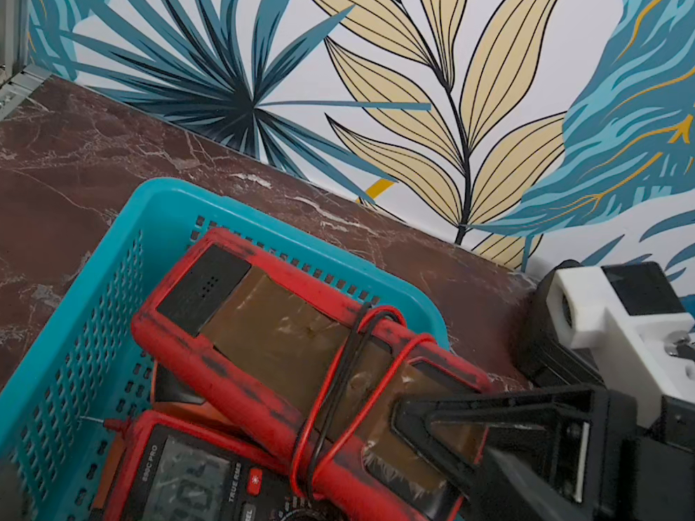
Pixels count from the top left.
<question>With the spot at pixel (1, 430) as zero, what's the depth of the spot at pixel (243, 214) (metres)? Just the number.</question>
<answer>0.173</answer>
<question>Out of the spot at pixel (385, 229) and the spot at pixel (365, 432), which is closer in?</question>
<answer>spot at pixel (365, 432)</answer>
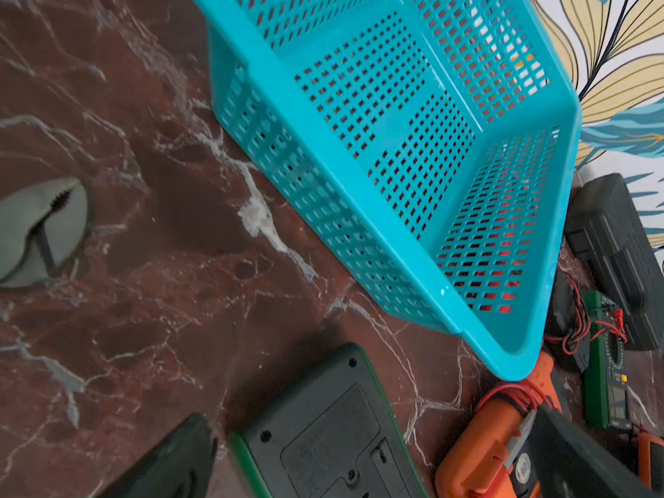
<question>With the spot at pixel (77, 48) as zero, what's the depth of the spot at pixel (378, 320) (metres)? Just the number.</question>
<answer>0.069</answer>
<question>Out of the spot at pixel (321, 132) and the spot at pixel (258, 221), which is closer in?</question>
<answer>spot at pixel (321, 132)</answer>
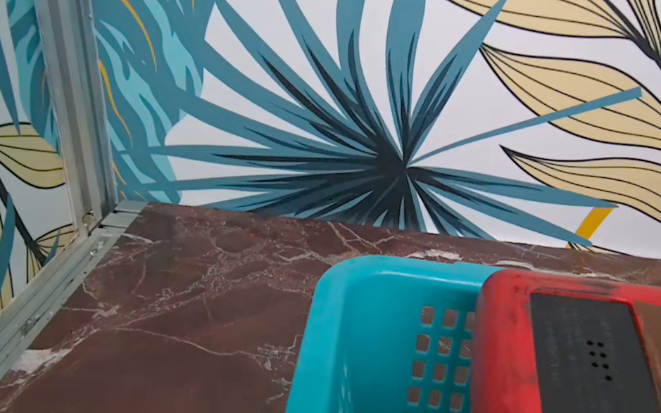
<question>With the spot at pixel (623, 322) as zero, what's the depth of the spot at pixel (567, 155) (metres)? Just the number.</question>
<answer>0.318</answer>
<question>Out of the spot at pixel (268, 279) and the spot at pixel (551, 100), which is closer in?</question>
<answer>spot at pixel (268, 279)</answer>
